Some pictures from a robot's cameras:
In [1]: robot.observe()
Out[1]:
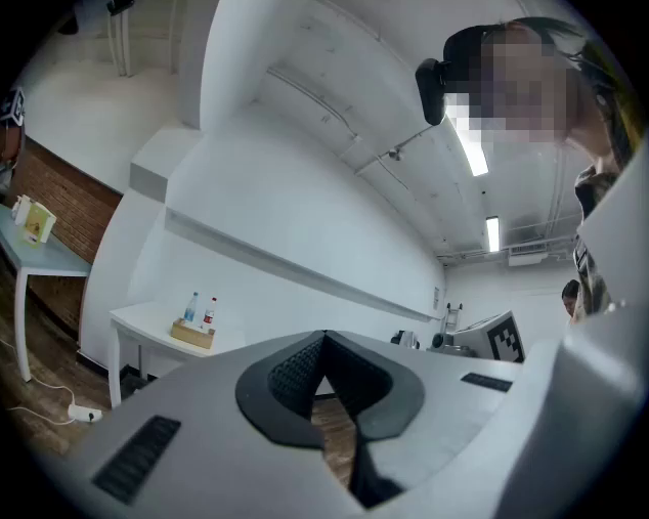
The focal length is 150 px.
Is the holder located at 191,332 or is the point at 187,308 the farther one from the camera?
the point at 187,308
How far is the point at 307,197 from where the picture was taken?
approximately 156 cm
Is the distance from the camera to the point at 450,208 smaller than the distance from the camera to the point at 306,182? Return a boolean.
false
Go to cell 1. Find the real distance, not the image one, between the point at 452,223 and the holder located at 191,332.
approximately 403 cm
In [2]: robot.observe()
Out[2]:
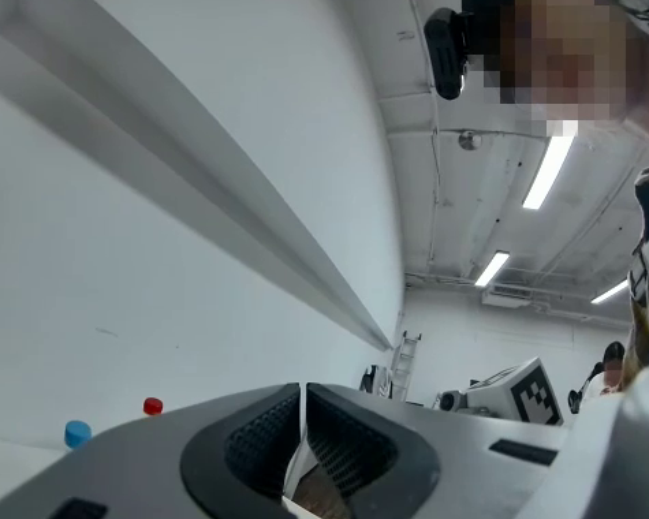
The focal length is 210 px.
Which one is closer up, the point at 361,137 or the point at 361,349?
the point at 361,137
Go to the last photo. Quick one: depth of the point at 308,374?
approximately 103 cm
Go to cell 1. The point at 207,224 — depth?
approximately 99 cm
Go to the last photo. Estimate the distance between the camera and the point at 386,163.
approximately 179 cm
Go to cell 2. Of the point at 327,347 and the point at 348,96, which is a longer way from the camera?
the point at 327,347
